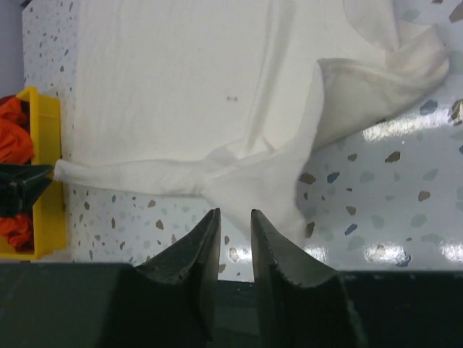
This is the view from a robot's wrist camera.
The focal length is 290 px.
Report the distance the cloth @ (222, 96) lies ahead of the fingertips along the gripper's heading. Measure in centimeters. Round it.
26 centimeters
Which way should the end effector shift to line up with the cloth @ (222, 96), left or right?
left
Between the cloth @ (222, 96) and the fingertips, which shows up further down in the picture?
the fingertips
